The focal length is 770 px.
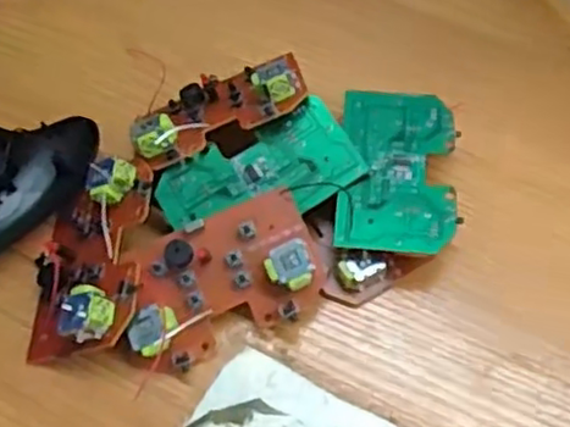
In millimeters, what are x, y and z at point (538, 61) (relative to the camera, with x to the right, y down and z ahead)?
(146, -87, 425)

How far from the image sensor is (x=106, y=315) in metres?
0.333

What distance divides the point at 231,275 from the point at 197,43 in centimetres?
14.5

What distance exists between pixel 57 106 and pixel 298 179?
0.135 m

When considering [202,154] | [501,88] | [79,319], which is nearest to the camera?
[79,319]

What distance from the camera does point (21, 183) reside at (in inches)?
15.17

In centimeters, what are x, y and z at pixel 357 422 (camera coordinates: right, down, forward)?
(3.1, 8.6, 33.2)

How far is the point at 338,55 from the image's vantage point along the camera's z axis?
425 millimetres

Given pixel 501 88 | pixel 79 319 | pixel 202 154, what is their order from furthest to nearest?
pixel 501 88 → pixel 202 154 → pixel 79 319

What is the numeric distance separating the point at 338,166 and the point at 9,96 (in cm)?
17.9

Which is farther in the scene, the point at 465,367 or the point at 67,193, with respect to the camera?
the point at 67,193

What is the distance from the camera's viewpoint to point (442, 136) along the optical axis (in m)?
0.376

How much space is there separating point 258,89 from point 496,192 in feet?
0.426

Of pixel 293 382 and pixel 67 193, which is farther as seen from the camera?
pixel 67 193

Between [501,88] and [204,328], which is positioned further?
[501,88]

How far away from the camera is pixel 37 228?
1.248 feet

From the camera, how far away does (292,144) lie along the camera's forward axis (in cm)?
36.7

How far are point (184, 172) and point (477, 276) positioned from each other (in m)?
0.146

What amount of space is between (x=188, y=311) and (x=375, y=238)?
0.088 m

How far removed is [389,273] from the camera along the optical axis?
1.186ft

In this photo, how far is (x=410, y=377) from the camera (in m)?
0.341

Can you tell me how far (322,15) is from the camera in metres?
0.441

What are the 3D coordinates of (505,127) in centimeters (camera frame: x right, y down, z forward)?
(11.9, -4.7, 40.2)
